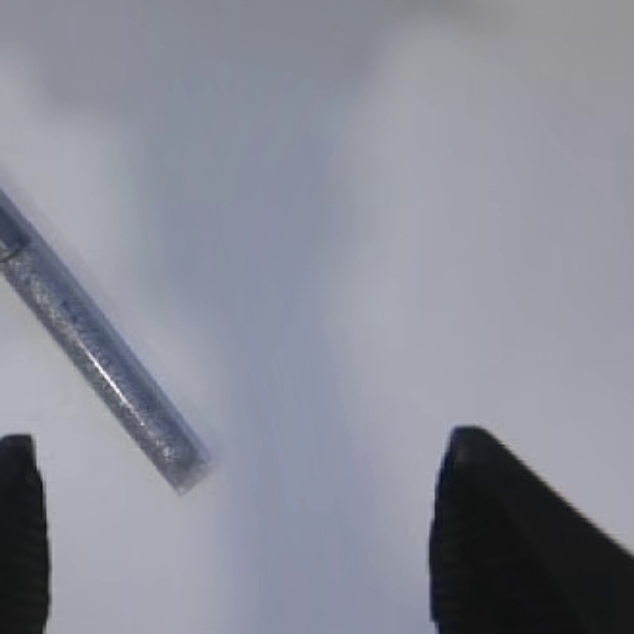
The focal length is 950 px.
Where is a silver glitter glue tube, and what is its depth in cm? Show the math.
Position in the image: (37, 275)
Edge pixels: (55, 338), (96, 306)
Span in the image = sqrt((96 - 55)^2 + (338 - 306)^2) = 52 px
Physical span ≈ 1.7 cm
Distance from the camera = focal length * physical span / span in the image = 950 * 1.7 / 52 = 31.1 cm
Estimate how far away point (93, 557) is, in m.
0.323
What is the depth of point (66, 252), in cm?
30.9
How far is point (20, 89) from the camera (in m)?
0.300
